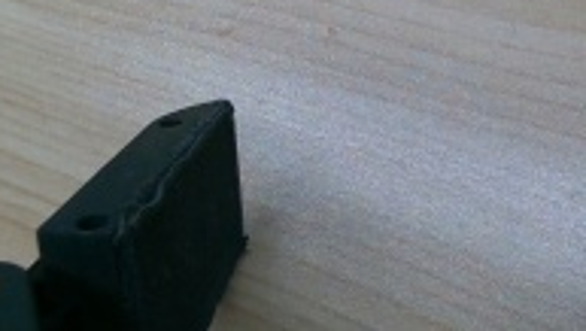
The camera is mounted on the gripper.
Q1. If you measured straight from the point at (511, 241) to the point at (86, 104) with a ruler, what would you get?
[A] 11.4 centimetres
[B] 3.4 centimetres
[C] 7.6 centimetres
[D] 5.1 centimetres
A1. [C] 7.6 centimetres

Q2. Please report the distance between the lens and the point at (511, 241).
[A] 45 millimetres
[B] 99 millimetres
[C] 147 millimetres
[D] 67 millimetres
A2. [B] 99 millimetres

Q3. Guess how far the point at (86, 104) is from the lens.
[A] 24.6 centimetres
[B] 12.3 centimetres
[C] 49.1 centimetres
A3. [B] 12.3 centimetres

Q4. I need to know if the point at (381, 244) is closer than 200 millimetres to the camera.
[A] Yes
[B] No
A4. [A] Yes

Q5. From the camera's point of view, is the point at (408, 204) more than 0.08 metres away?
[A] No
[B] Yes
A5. [B] Yes

